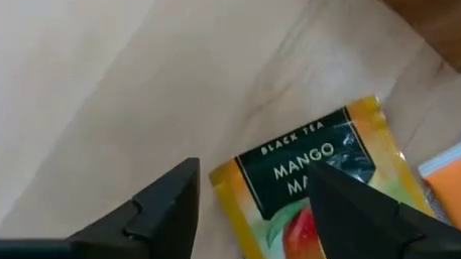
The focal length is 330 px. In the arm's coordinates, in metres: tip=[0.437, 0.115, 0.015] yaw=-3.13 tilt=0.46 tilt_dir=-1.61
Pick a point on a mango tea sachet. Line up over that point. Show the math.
Mango tea sachet: at (275, 191)
Going straight down, the gripper lands at: (260, 176)
Offset right in the image ≈ 0.005 m
Offset up in the image ≈ -0.005 m
Image right, in the arm's axes = (cos(yaw), sin(yaw)) = (cos(-3.13), sin(-3.13)) = (-1.000, -0.012)
Image up, in the arm's axes = (-sin(yaw), cos(yaw)) = (0.012, -1.000)
Move = offset right × image right + offset up × image up = 0.005 × (-1.000, -0.012) + (-0.005) × (0.012, -1.000) = (-0.005, 0.005) m
New position = tip + move = (0.437, 0.115) + (-0.005, 0.005) = (0.432, 0.120) m
Length of the move = √((-0.005)² + 0.005²) = 0.007 m
Lined up already (within 0.02 m)? 0.007 < 0.02, so yes
